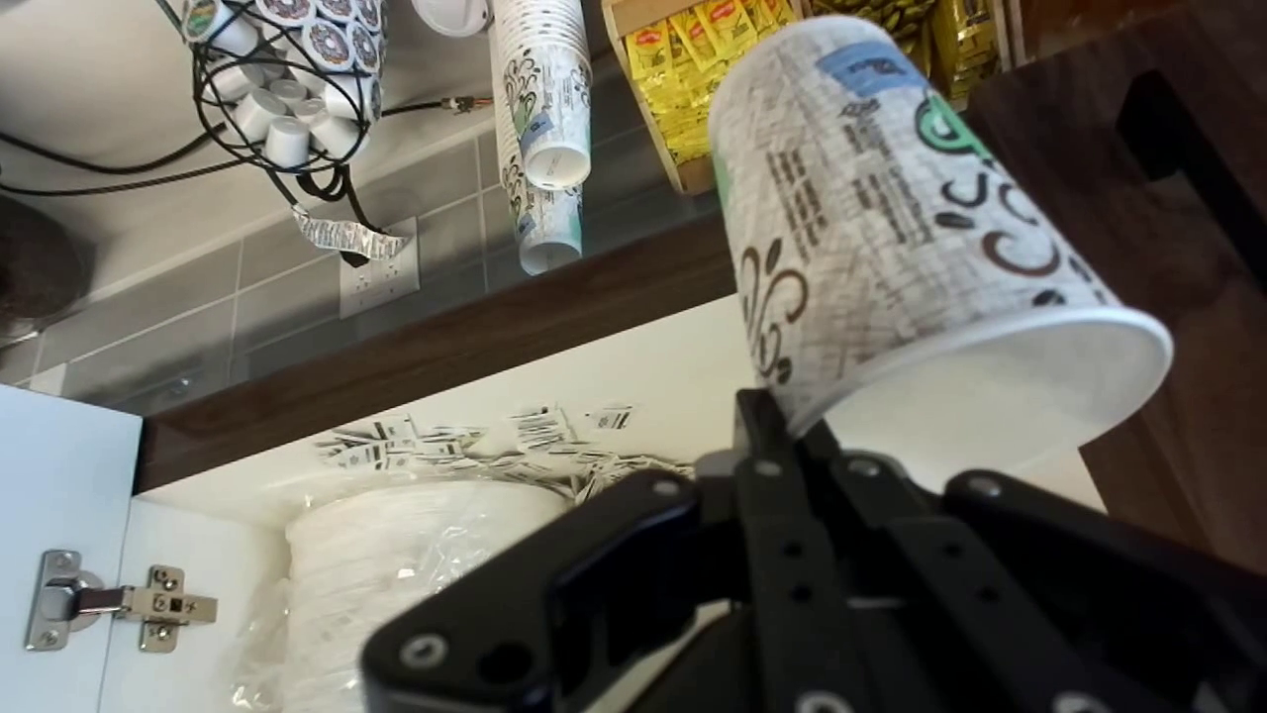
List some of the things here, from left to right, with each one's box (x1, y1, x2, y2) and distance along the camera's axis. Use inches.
1. black wire basket: [182, 0, 387, 175], 26.7 in
2. white plate stack: [183, 0, 386, 168], 27.5 in
3. white coffee pod: [202, 57, 264, 105], 28.7 in
4. white coffee pod: [234, 89, 288, 143], 29.6 in
5. white coffee pod: [264, 117, 310, 168], 29.8 in
6. white coffee pod: [268, 79, 308, 111], 28.6 in
7. white coffee pod: [301, 19, 354, 71], 26.9 in
8. white coffee pod: [309, 112, 365, 161], 29.9 in
9. white coffee pod: [323, 76, 381, 122], 27.9 in
10. white electrical outlet: [340, 218, 420, 319], 37.0 in
11. white coffee pod: [346, 22, 381, 74], 28.3 in
12. white plate stack: [489, 28, 589, 275], 26.9 in
13. yellow tea packet: [625, 20, 671, 80], 25.2 in
14. yellow tea packet: [669, 9, 719, 72], 25.0 in

